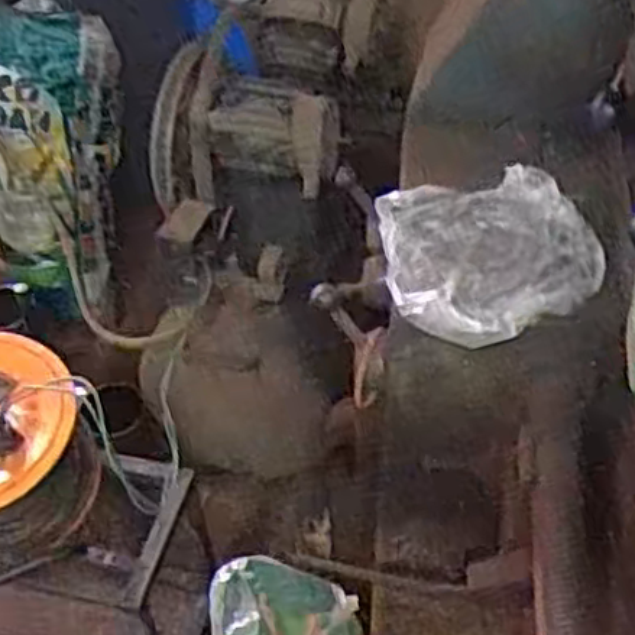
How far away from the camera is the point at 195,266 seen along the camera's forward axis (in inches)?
53.87

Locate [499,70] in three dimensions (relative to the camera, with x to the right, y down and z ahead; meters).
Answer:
(0.204, -0.276, 1.147)

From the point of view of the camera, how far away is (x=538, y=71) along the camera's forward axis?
3.570 feet

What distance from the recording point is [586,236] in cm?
98.4

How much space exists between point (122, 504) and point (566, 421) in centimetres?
59.6

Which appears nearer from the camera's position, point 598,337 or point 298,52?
point 598,337

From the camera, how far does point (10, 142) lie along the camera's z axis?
1743 mm

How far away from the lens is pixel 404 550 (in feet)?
3.942

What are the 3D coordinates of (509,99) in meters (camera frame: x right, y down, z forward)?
(0.210, -0.237, 1.116)

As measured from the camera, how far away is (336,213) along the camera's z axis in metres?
1.263

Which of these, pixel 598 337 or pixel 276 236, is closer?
pixel 598 337

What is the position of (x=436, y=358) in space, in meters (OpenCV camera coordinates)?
(0.114, 0.040, 0.962)

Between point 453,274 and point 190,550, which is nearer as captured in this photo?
point 453,274

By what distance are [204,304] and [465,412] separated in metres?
0.504

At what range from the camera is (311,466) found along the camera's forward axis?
4.989 ft

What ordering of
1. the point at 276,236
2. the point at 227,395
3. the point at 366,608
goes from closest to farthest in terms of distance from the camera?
the point at 366,608, the point at 276,236, the point at 227,395

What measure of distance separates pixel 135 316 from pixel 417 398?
94.6 cm

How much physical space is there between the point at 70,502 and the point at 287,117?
56.1 centimetres

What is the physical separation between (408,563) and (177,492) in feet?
1.010

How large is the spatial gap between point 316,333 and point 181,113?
1.117 feet

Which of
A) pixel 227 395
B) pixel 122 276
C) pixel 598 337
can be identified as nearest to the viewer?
pixel 598 337

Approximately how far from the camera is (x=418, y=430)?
1.038 meters

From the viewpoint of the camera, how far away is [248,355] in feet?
4.571
